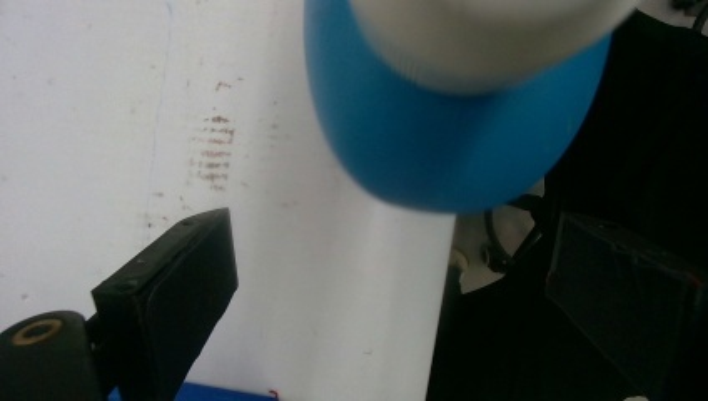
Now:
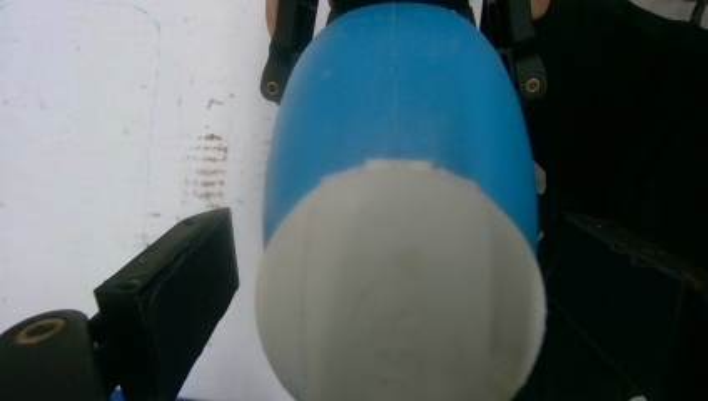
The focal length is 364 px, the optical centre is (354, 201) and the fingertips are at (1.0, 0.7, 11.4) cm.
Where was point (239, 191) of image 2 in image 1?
[244, 173]
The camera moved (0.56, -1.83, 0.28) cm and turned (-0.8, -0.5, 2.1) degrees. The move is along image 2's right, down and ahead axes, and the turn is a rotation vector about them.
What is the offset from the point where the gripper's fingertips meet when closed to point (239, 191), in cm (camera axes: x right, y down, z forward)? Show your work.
In image 1: (244, 173)
Lens distortion: small
With the camera's turn undone = (244, 173) rotated by (0.8, 0.5, -2.1) degrees = (246, 172)
Parallax in y = 172 - 191 = -19 px
Pixels from centre = 172 - 201 = -29 px
Depth = (focal length · move down - pixels from centre · move ahead) / parallax = (364 · (-1.83) - (-29) · 0.28) / (-19) = (-666.12 - (-8.12)) / (-19) = -658 / (-19) = 34.6 cm
Right of the camera = (x - centre x) · depth / focal length = (239 - 354) · 34.6 / 364 = -10.9 cm
Down from the camera = (y - centre y) · depth / focal length = (191 - 201) · 34.6 / 364 = -1.0 cm
Offset = (right, down, depth) - fingertips = (-10.9, -1.0, 34.6) - (1.0, 0.7, 11.4) = (-11.9, -1.7, 23.2) cm
Would closing now pinch that exact spot? no
